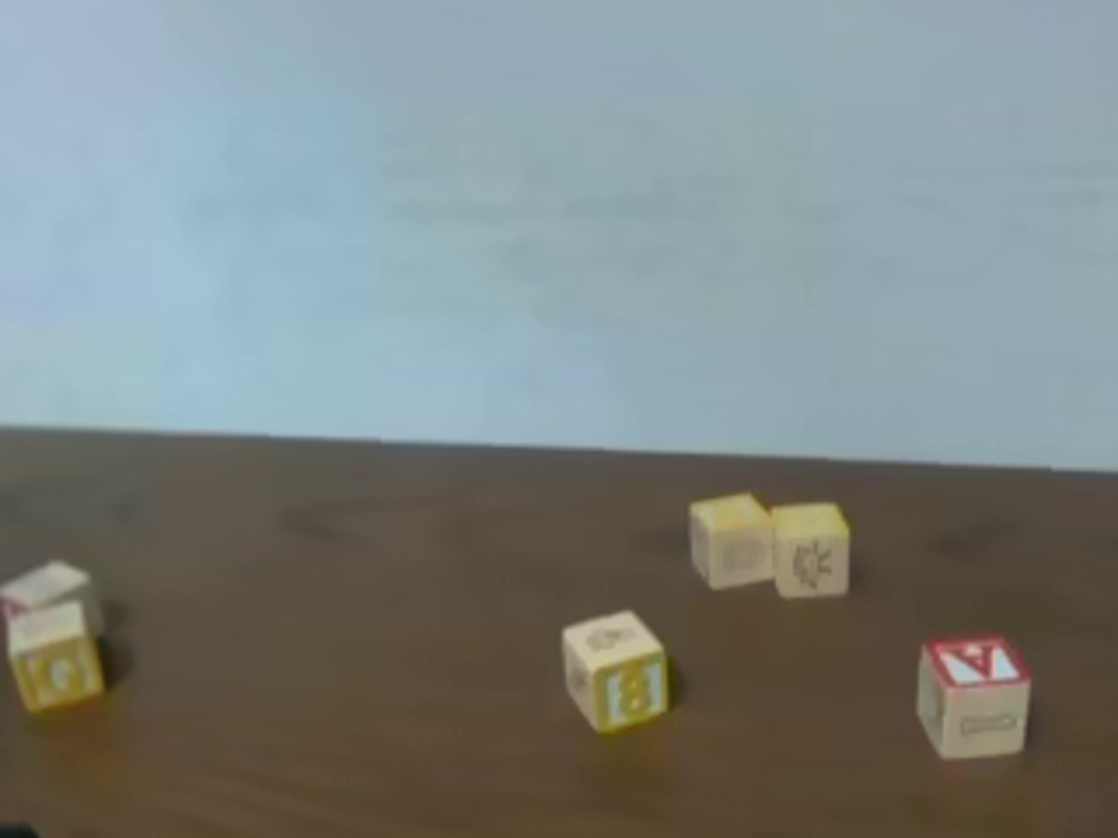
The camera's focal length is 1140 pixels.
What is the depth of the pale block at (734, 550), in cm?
50.1
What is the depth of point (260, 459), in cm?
68.0
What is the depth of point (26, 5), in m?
0.630
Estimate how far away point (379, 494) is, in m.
0.619
